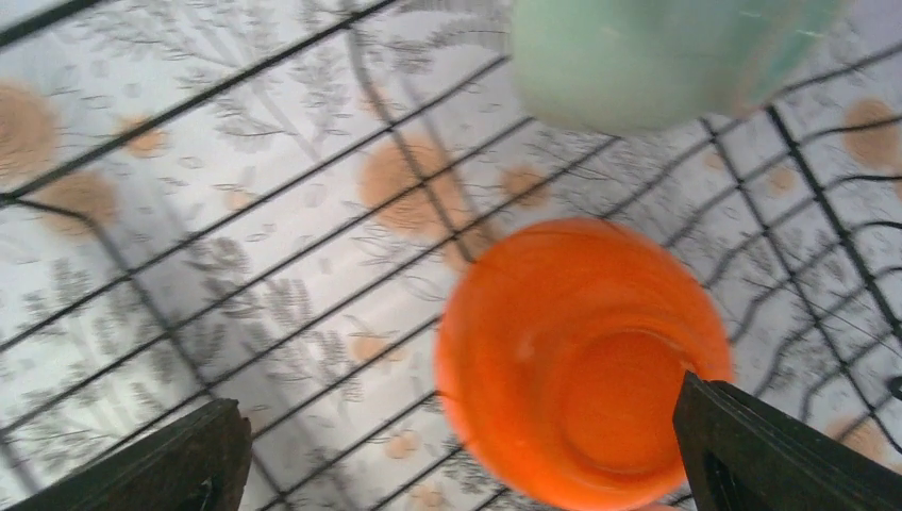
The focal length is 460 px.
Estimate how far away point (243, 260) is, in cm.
20.2
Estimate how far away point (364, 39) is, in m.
0.215
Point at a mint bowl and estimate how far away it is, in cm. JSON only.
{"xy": [648, 59], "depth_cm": 13.8}
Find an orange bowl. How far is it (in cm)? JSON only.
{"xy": [580, 357], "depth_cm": 14.5}
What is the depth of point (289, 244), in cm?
20.6
